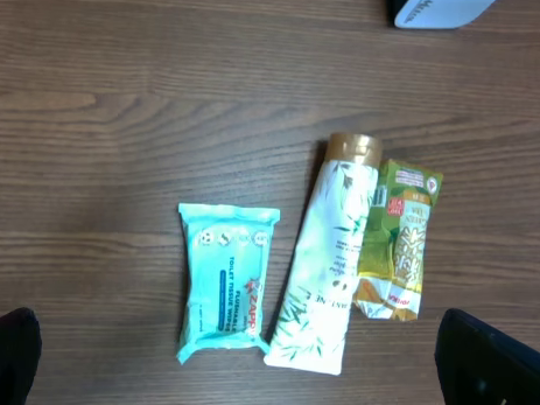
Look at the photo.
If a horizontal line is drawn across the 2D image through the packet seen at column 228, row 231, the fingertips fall below it.
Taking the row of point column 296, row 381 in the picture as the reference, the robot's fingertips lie above it.
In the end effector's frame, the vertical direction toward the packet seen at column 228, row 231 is down.
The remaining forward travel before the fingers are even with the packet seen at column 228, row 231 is 0.202m.
